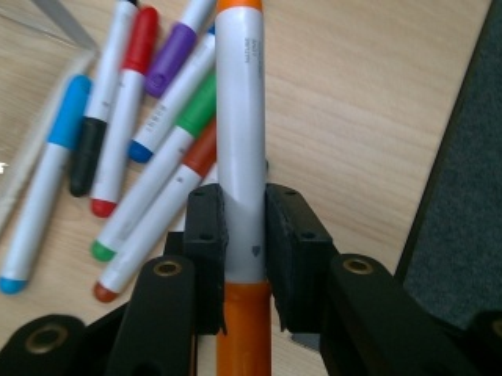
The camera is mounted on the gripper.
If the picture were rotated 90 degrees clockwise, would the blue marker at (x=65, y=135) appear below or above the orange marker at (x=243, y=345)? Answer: above
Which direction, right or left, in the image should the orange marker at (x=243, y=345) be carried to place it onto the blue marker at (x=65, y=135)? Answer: left
